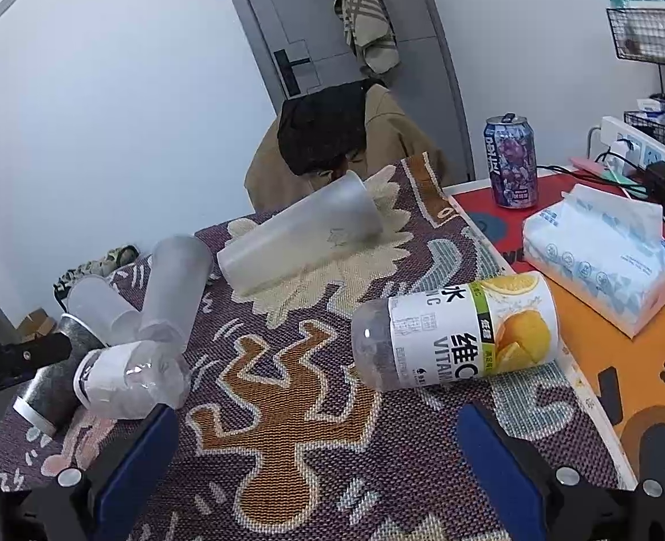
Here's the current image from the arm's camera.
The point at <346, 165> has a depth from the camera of 92.9 cm.
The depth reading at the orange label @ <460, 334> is 19.3 cm.
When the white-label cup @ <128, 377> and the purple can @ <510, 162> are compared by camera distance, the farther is the purple can.
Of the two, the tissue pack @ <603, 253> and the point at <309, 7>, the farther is the point at <309, 7>.
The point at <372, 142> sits 81.6 cm from the camera.
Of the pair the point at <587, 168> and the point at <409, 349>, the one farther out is the point at <587, 168>.
